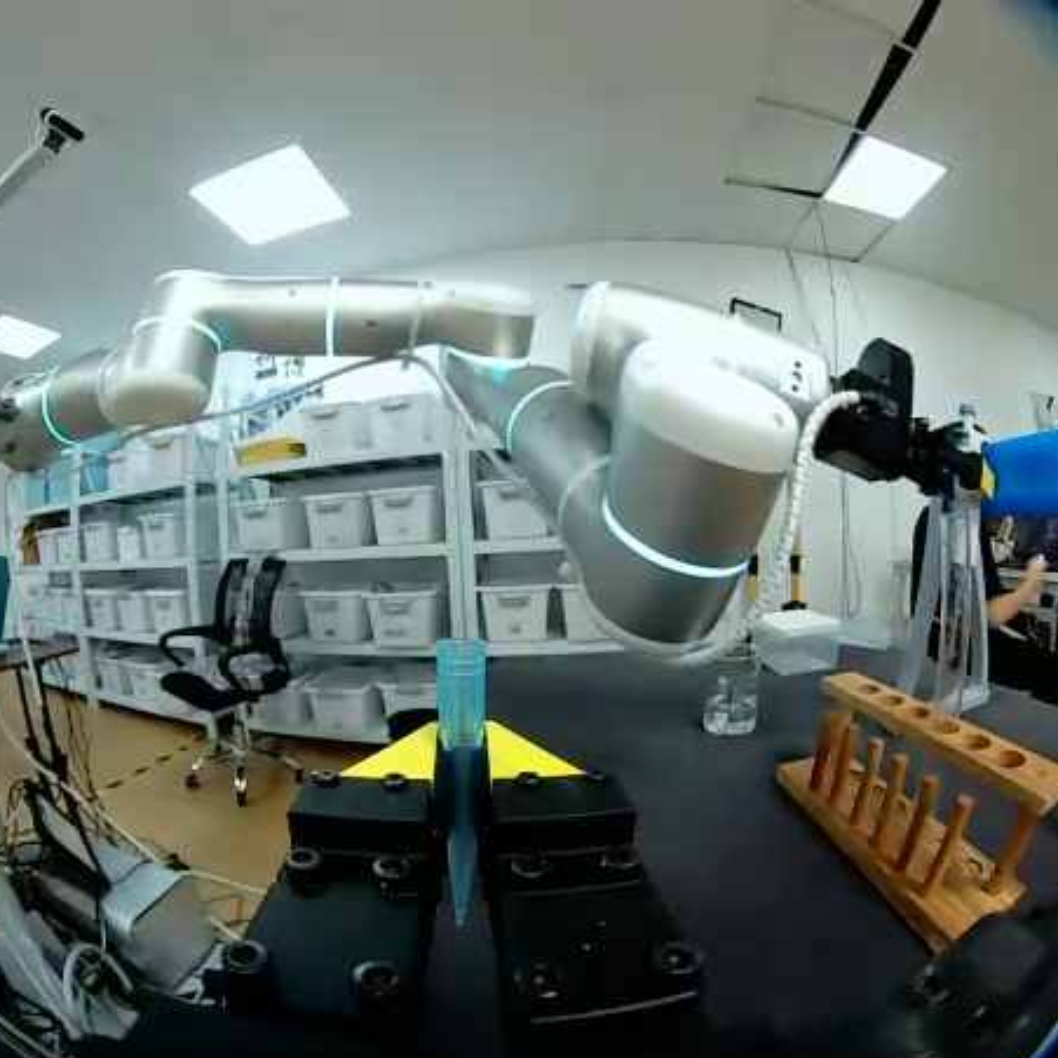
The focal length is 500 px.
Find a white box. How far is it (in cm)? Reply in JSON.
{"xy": [404, 514], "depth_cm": 204.8}
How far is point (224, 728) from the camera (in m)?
2.335
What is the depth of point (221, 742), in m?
2.047
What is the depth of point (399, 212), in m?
2.098
